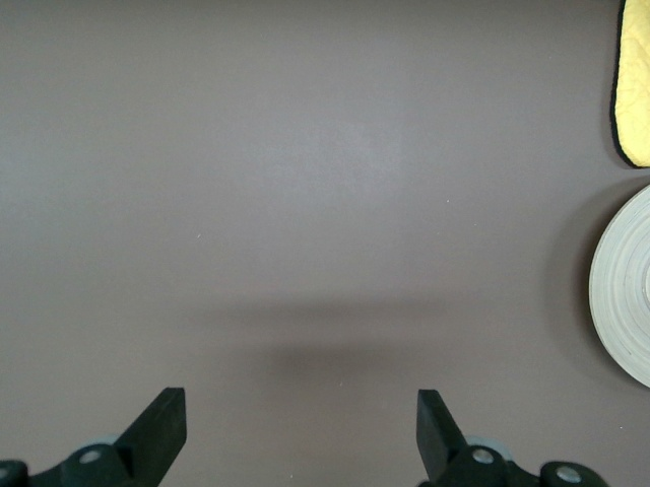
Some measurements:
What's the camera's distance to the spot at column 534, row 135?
Approximately 50.7 cm
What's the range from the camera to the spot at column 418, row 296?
Approximately 52.7 cm
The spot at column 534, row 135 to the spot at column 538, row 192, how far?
Approximately 7.4 cm
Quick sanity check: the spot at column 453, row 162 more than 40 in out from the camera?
No
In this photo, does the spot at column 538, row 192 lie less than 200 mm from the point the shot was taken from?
No
